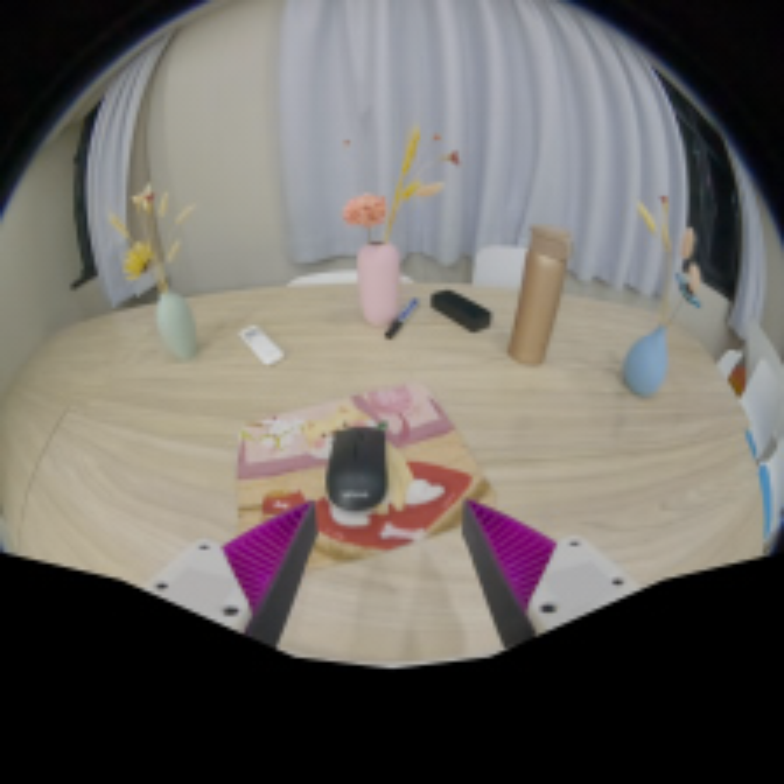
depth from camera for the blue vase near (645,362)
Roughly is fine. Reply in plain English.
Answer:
The blue vase near (645,362) sits about 35 centimeters away.
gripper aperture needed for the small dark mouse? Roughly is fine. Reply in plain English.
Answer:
Close to 6 centimeters.
